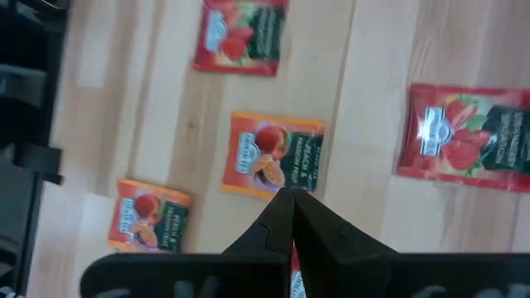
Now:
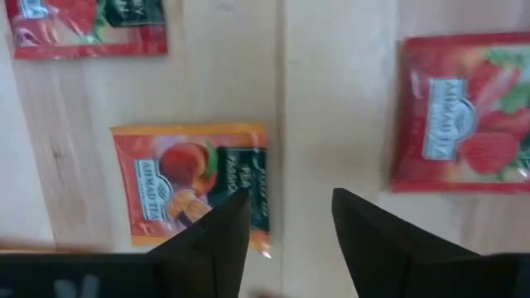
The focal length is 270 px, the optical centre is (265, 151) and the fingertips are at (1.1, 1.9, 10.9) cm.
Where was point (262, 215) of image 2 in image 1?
[313, 178]
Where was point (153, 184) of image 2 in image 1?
[248, 148]
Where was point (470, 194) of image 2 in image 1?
[450, 183]
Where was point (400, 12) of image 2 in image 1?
[409, 69]
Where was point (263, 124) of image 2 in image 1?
[323, 122]
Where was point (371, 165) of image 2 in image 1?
[387, 155]
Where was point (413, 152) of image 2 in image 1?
[414, 150]
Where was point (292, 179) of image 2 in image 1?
[336, 157]
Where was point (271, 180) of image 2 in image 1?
[322, 156]
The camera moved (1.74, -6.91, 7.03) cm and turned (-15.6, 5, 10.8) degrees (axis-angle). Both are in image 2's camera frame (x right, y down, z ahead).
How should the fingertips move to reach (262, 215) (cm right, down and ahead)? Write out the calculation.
In image 1: (313, 178)
Lens distortion: small
Without the rotation = (313, 178) rotated by (15.6, -5, -10.8) degrees = (287, 97)
Shift in y = 97 - 215 = -118 px
Pixels from centre = 97 - 151 = -54 px
Depth = (focal length · move down - pixels from centre · move ahead) / shift = (270 · (-6.91) - (-54) · 7.03) / (-118) = (-1865.7 - (-379.62)) / (-118) = -1486.08 / (-118) = 12.6 cm
Right of the camera = (x - centre x) · depth / focal length = (262 - 265) · 12.6 / 270 = -0.1 cm
Down from the camera = (y - centre y) · depth / focal length = (215 - 151) · 12.6 / 270 = 3.0 cm
From the fingertips = (right, down, depth) - fingertips = (-0.1, 3.0, 12.6) - (1.1, 1.9, 10.9) = (-1.2, 1.1, 1.7) cm
If I closed now, would that point be between the fingertips? maybe
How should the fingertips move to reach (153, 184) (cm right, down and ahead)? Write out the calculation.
In image 1: (248, 148)
Lens distortion: small
Without the rotation = (248, 148) rotated by (15.6, -5, -10.8) degrees = (216, 78)
Shift in y = 78 - 184 = -106 px
Pixels from centre = 78 - 151 = -73 px
Depth = (focal length · move down - pixels from centre · move ahead) / shift = (270 · (-6.91) - (-73) · 7.03) / (-106) = (-1865.7 - (-513.19)) / (-106) = -1352.51 / (-106) = 12.8 cm
Right of the camera = (x - centre x) · depth / focal length = (153 - 265) · 12.8 / 270 = -5.3 cm
Down from the camera = (y - centre y) · depth / focal length = (184 - 151) · 12.8 / 270 = 1.6 cm
From the fingertips = (right, down, depth) - fingertips = (-5.3, 1.6, 12.8) - (1.1, 1.9, 10.9) = (-6.4, -0.3, 1.9) cm
If I closed now, would that point be between the fingertips? no
